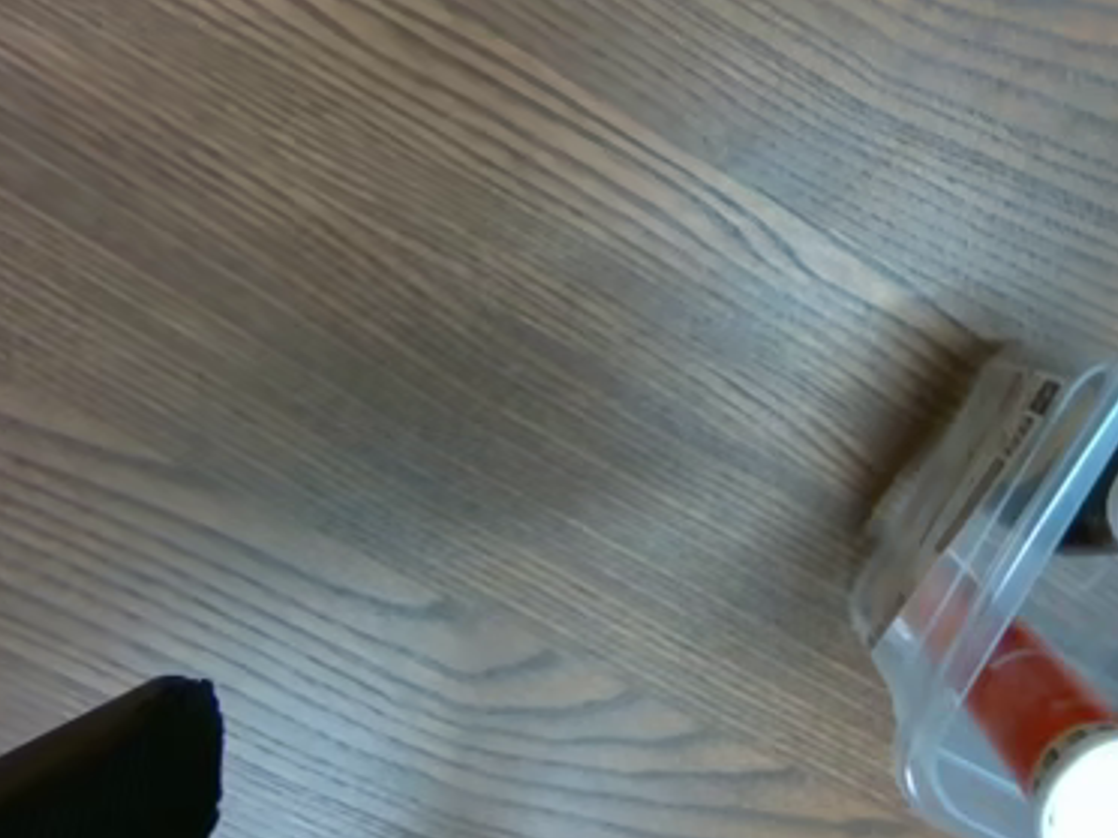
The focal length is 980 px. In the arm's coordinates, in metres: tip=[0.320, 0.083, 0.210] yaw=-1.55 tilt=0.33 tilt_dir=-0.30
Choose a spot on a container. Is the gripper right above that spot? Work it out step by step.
Container: pixel (975, 521)
Going straight down, the gripper lands at: (606, 398)
Error right in the image: about 0.093 m
Error up in the image: about -0.022 m
Image right, in the arm's axes = (cos(yaw), sin(yaw)) = (cos(-1.55), sin(-1.55)) = (0.021, -1.000)
Image up, in the arm's axes = (-sin(yaw), cos(yaw)) = (1.000, 0.021)
Move = error right * image right + error up * image up = 0.093 * (0.021, -1.000) + (-0.022) * (1.000, 0.021) = (-0.020, -0.093) m
Target = tip + move = (0.320, 0.083) + (-0.020, -0.093) = (0.300, -0.010) m
Length of the move = sqrt((-0.020)^2 + (-0.093)^2) = 0.095 m
Lined up (within 0.02 m)? 0.095 >= 0.02, so no
